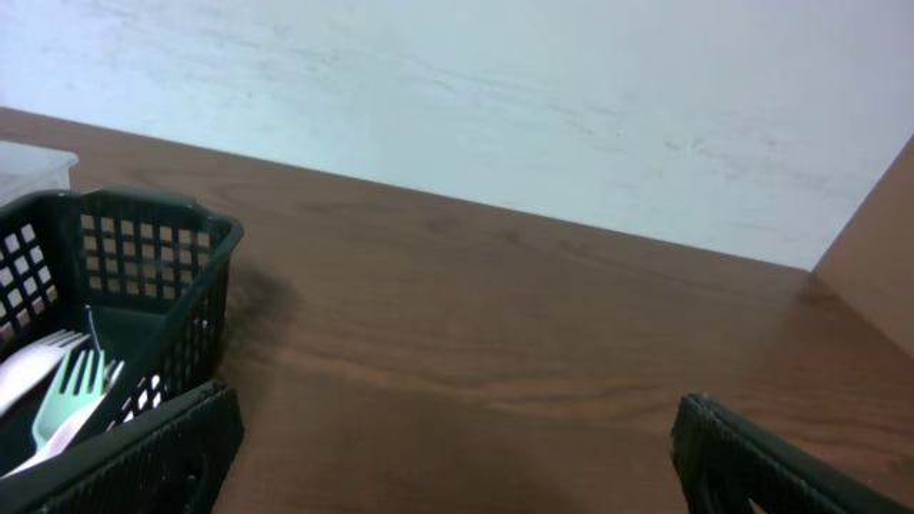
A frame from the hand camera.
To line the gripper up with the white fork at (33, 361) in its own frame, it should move 24.3 centimetres left and 9.5 centimetres down.
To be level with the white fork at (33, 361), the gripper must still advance 14.2 centimetres.
